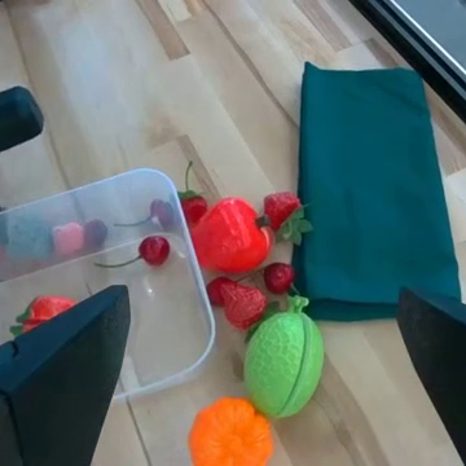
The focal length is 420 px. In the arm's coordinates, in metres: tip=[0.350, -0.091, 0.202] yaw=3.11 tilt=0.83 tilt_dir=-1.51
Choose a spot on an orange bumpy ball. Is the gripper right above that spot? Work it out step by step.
Orange bumpy ball: at (231, 435)
Going straight down, the gripper lands at: (282, 386)
Error right in the picture ≈ -0.032 m
Error up in the picture ≈ -0.028 m
Picture right, in the arm's axes = (cos(yaw), sin(yaw)) = (cos(3.11), sin(3.11)) = (-1.000, 0.032)
Picture up, in the arm's axes = (-sin(yaw), cos(yaw)) = (-0.032, -1.000)
Move = error right × picture right + error up × picture up = -0.032 × (-1.000, 0.032) + (-0.028) × (-0.032, -1.000) = (0.033, 0.027) m
New position = tip + move = (0.350, -0.091) + (0.033, 0.027) = (0.383, -0.064) m
Length of the move = √(0.033² + 0.027²) = 0.043 m
Lined up (within 0.02 m)? 0.043 ≥ 0.02, so no
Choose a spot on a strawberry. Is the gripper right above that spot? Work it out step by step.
Strawberry: at (245, 299)
Going straight down, the gripper lands at: (282, 386)
Error right in the picture ≈ -0.024 m
Error up in the picture ≈ 0.059 m
Picture right, in the arm's axes = (cos(yaw), sin(yaw)) = (cos(3.11), sin(3.11)) = (-1.000, 0.032)
Picture up, in the arm's axes = (-sin(yaw), cos(yaw)) = (-0.032, -1.000)
Move = error right × picture right + error up × picture up = -0.024 × (-1.000, 0.032) + 0.059 × (-0.032, -1.000) = (0.022, -0.060) m
New position = tip + move = (0.350, -0.091) + (0.022, -0.060) = (0.372, -0.151) m
Length of the move = √(0.022² + (-0.060)²) = 0.064 m
Lined up (within 0.02 m)? 0.064 ≥ 0.02, so no
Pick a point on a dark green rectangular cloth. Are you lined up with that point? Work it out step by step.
Dark green rectangular cloth: at (374, 250)
Going straight down, the gripper lands at: (282, 386)
Error right in the picture ≈ 0.076 m
Error up in the picture ≈ 0.103 m
Picture right, in the arm's axes = (cos(yaw), sin(yaw)) = (cos(3.11), sin(3.11)) = (-1.000, 0.032)
Picture up, in the arm's axes = (-sin(yaw), cos(yaw)) = (-0.032, -1.000)
Move = error right × picture right + error up × picture up = 0.076 × (-1.000, 0.032) + 0.103 × (-0.032, -1.000) = (-0.079, -0.101) m
New position = tip + move = (0.350, -0.091) + (-0.079, -0.101) = (0.271, -0.192) m
Length of the move = √((-0.079)² + (-0.101)²) = 0.128 m
Lined up (within 0.02 m)? 0.128 ≥ 0.02, so no
